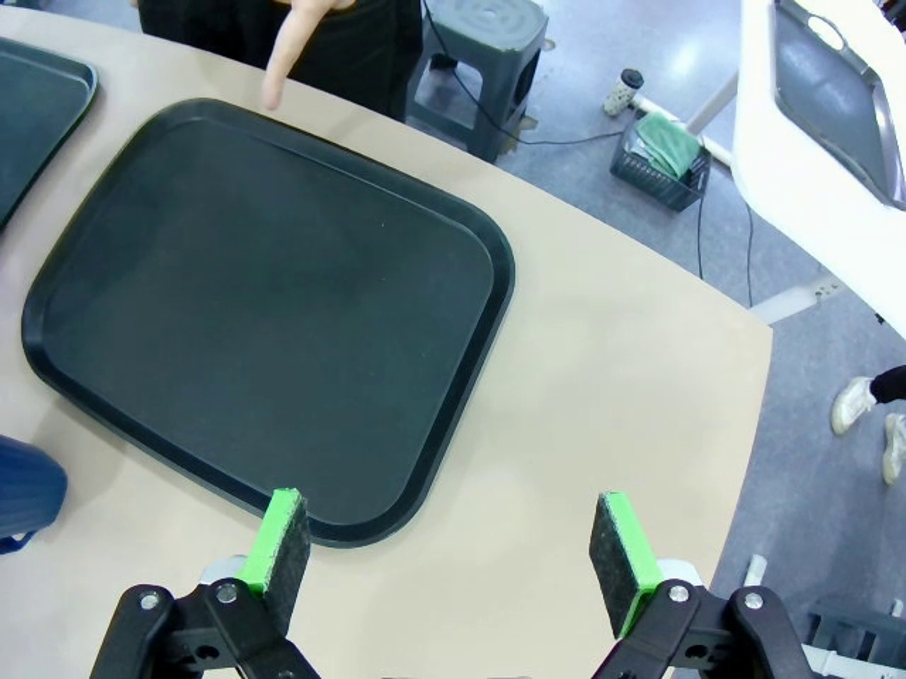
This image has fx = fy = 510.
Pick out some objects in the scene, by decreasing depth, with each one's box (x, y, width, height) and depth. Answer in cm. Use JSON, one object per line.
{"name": "black plastic basket", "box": [610, 115, 101, 97], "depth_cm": 143.6}
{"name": "white bottle", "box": [603, 69, 41, 47], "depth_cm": 142.7}
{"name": "green cloth", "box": [636, 113, 65, 67], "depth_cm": 140.8}
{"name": "white shoe", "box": [831, 376, 45, 60], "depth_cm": 136.8}
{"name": "gray plastic stool", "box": [408, 0, 140, 163], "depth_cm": 100.8}
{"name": "black plastic tray", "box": [774, 0, 132, 209], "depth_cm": 52.8}
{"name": "white table", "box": [732, 0, 174, 337], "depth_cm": 48.1}
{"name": "white table", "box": [0, 7, 770, 672], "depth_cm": 38.4}
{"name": "black plastic tray", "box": [23, 100, 491, 446], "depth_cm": 34.4}

